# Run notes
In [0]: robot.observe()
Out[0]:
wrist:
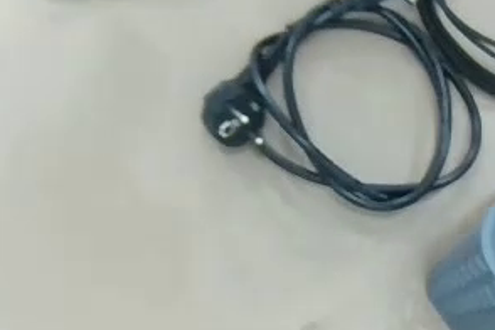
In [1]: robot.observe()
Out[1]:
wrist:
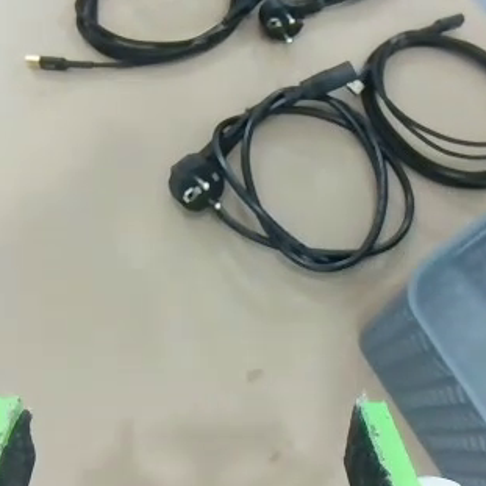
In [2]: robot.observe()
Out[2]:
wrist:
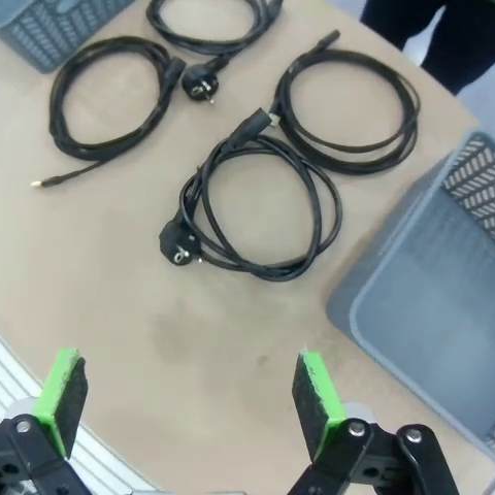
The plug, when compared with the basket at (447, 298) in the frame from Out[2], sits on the left.
